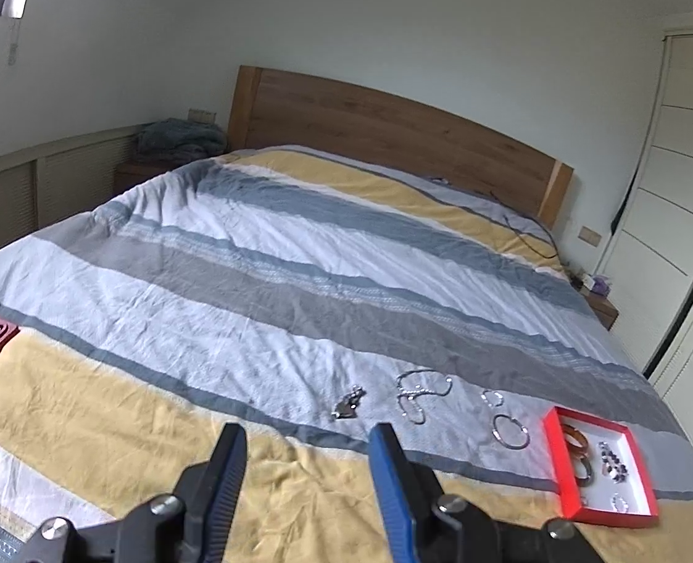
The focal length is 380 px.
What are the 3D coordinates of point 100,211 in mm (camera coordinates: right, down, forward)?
(-568, -185, 745)

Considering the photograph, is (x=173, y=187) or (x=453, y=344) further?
(x=173, y=187)

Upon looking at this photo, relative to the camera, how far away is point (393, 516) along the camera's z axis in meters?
0.076

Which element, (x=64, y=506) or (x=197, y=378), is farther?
(x=197, y=378)

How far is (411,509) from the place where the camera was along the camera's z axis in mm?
71

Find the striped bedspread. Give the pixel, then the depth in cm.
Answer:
[252,301], 63.7 cm

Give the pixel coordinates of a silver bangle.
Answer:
[511, 432]

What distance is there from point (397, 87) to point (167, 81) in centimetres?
127.4

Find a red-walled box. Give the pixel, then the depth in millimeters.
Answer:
(561, 462), 451 millimeters

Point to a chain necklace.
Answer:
(422, 391)

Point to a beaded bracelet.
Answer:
[613,462]

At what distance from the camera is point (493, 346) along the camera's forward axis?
730 mm

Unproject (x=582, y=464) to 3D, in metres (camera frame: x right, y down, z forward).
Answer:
(0.397, 0.278, 0.479)

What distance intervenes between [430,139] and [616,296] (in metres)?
1.394

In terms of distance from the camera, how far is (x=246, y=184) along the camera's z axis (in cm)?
130.9

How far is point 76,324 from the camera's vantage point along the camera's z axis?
0.430 m

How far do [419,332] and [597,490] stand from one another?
1.411 ft

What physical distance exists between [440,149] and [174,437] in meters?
1.860

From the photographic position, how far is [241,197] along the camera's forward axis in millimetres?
1159

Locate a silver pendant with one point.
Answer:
[349, 403]

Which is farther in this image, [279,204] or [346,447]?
[279,204]

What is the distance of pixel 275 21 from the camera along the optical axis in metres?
1.660

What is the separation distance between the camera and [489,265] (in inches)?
49.03
